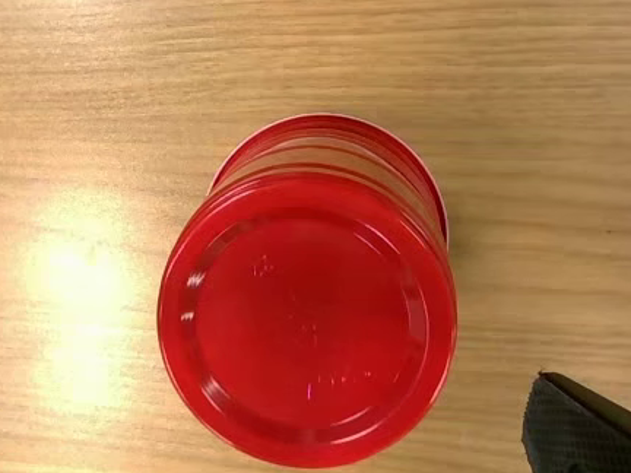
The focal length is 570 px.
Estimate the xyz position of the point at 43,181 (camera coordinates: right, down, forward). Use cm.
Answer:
(-11.6, -2.3, 23.0)

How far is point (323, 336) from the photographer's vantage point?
11.8 centimetres

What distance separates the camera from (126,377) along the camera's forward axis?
0.796ft

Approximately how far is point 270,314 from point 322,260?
0.051ft

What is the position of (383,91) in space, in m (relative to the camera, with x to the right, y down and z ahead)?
(0.026, -0.056, 0.218)

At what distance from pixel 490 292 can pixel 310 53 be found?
11.6 cm

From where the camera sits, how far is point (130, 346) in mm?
240

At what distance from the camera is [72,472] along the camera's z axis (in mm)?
252

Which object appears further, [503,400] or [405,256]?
[503,400]

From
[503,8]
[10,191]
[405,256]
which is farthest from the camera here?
[10,191]

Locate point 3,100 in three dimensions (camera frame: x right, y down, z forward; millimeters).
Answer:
(-133, -58, 225)

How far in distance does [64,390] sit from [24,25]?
160 mm

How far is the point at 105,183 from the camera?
229mm

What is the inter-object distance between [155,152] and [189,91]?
2.9 cm

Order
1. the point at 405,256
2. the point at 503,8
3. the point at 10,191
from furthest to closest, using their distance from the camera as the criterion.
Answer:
the point at 10,191
the point at 503,8
the point at 405,256

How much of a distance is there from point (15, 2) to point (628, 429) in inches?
9.77

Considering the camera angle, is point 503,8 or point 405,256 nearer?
point 405,256

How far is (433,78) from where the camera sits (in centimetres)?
21.6

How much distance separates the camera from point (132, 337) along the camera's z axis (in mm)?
240

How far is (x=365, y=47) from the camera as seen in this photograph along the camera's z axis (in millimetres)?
215

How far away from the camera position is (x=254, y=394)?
12.1cm

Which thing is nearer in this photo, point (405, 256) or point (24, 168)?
point (405, 256)

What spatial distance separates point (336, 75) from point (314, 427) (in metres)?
0.140
